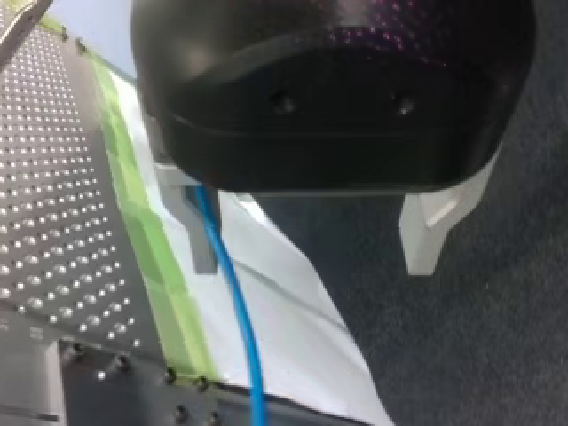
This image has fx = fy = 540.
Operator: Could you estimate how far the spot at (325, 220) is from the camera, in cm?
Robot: 88.3 centimeters
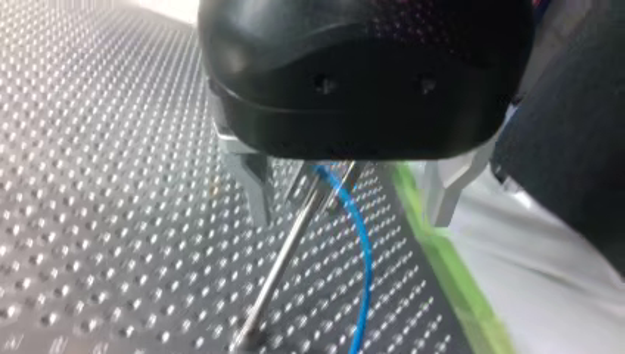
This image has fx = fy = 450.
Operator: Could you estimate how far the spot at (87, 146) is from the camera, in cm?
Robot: 37.7 centimeters
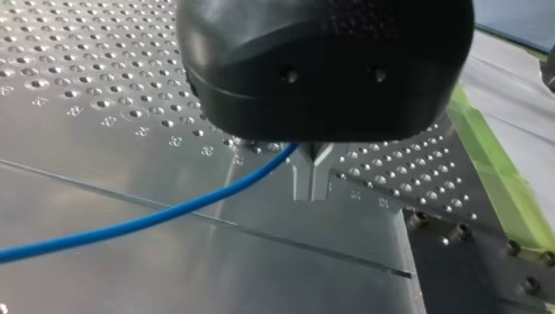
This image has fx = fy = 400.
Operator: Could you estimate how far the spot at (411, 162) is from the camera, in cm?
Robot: 31.3 centimeters
